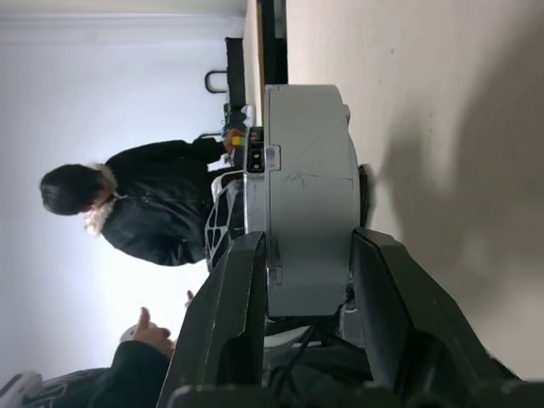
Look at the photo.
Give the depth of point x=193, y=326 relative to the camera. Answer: around 62 millimetres
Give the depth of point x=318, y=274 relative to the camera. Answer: around 102 millimetres
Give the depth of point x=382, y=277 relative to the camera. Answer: around 73 millimetres
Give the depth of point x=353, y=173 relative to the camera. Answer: around 98 millimetres
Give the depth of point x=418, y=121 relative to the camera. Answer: around 197 millimetres
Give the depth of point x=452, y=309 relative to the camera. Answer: around 65 millimetres
